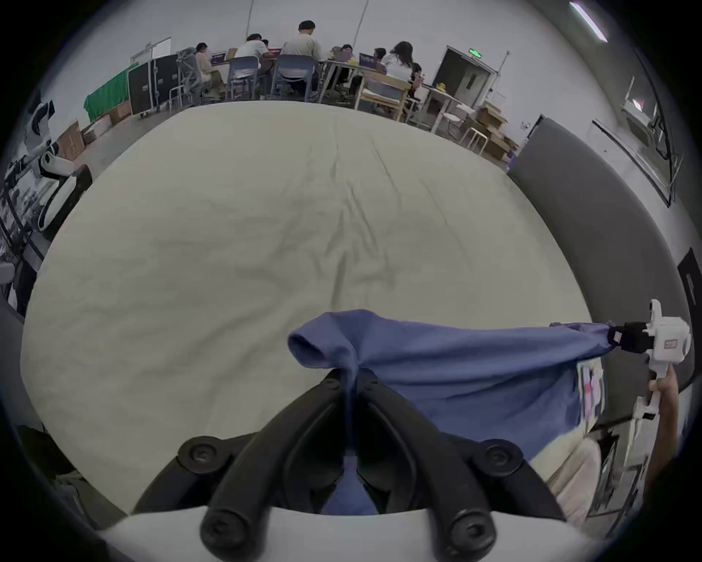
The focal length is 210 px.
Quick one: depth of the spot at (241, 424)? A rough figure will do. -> about 17 centimeters
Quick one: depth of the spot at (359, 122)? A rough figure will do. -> about 71 centimeters
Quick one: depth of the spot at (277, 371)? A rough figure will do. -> about 21 centimeters
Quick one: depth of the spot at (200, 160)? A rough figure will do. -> about 38 centimeters
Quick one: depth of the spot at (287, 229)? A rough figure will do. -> about 32 centimeters
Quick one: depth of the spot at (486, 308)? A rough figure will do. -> about 34 centimeters
